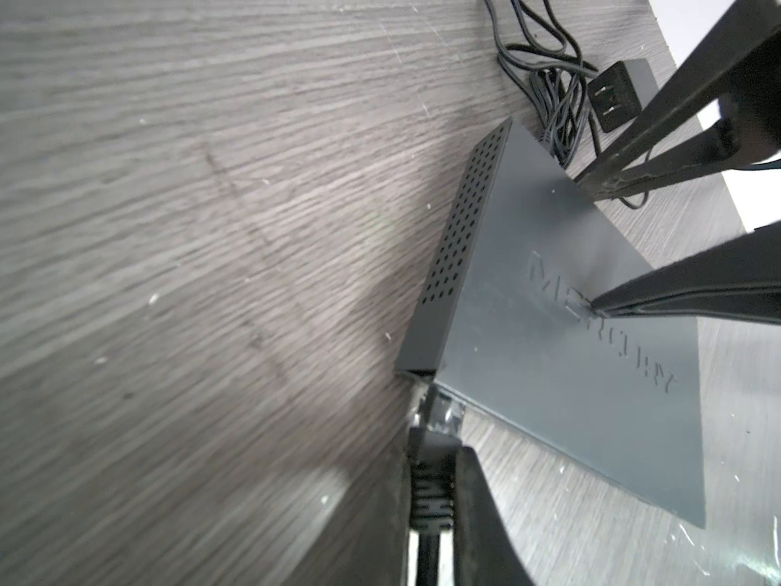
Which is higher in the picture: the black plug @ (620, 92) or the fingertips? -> the black plug @ (620, 92)
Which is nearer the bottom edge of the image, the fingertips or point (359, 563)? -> point (359, 563)
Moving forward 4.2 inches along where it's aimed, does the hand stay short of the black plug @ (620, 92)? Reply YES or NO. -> YES
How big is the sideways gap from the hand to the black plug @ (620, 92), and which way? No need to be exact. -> 5 inches to the right
